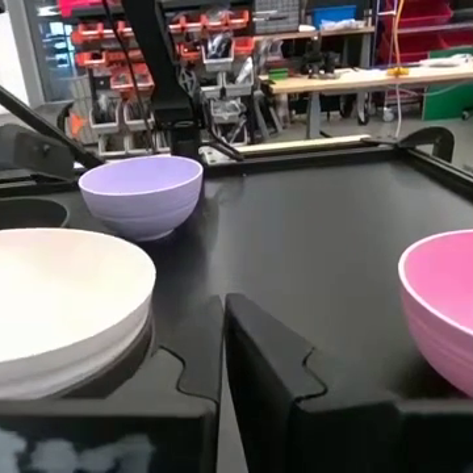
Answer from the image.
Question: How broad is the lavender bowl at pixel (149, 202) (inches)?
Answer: Approximately 5.0 inches

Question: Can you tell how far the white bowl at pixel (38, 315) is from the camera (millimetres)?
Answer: Approximately 279 millimetres

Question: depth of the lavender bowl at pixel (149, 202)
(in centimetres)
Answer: Approximately 45.5 centimetres

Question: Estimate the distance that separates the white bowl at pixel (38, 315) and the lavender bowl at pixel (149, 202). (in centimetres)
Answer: Approximately 20.6 centimetres

